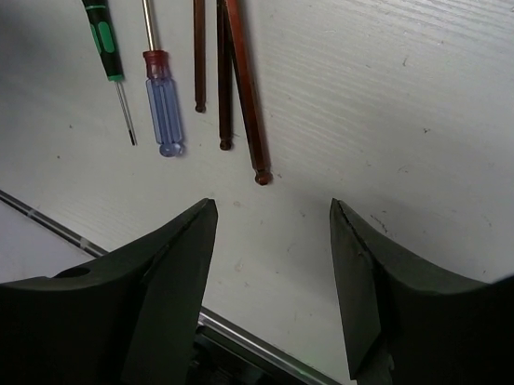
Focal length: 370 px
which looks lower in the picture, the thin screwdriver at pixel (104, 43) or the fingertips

the fingertips

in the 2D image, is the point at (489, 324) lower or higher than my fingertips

lower

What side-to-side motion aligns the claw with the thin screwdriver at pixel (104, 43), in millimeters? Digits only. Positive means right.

-123

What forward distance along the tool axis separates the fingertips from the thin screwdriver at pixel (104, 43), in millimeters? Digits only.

145

